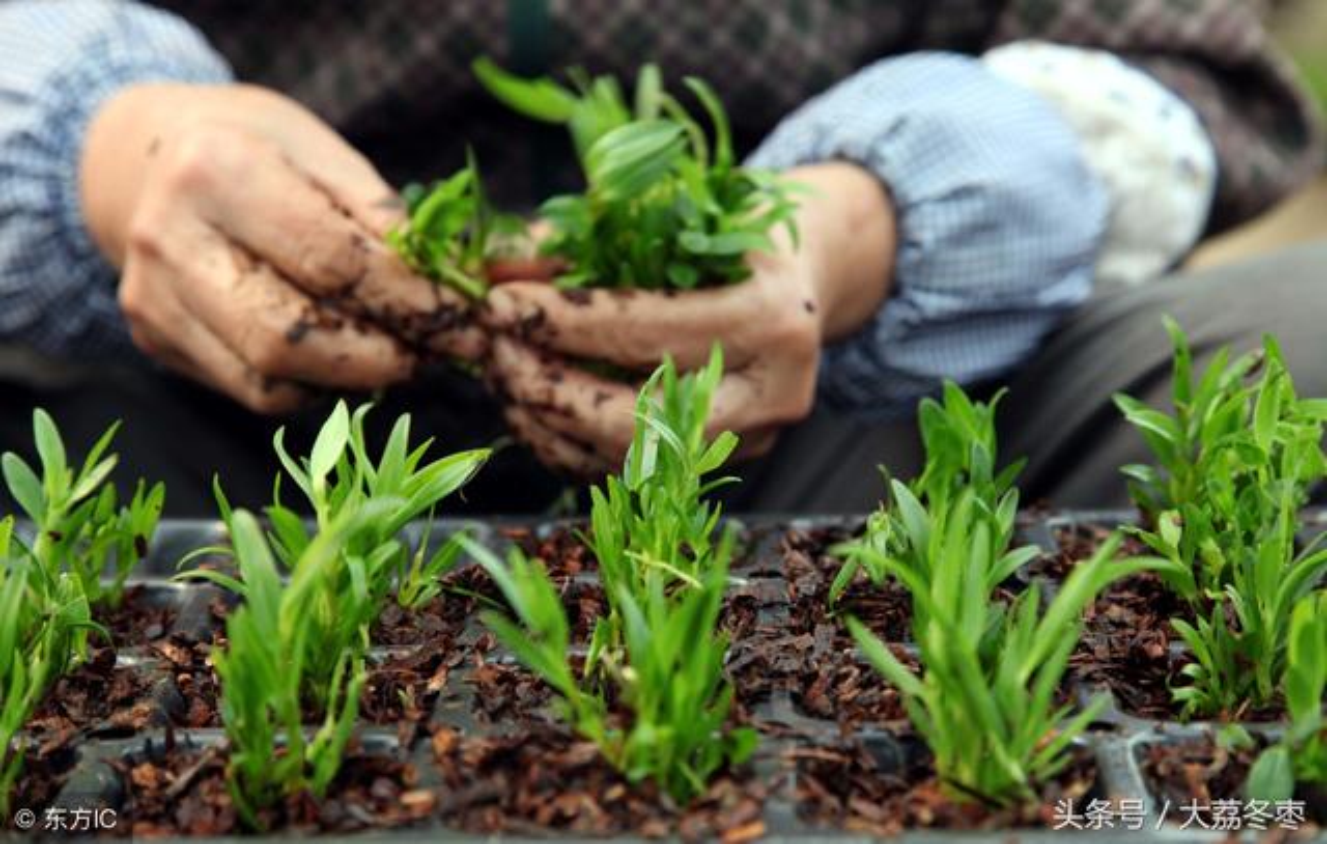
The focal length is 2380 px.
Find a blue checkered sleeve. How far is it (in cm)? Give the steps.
Location: (954, 222)
Endpoints: (938, 52), (963, 380)
Size in pixels = sqrt((963 - 938)^2 + (380 - 52)^2) = 329 px
Actual size: about 11.5 cm
Depth = focal length * actual size / size in pixels = 2380 * 11.5 / 329 = 83.2 cm
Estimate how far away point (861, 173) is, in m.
0.821
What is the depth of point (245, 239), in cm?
71.7
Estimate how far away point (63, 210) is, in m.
0.818
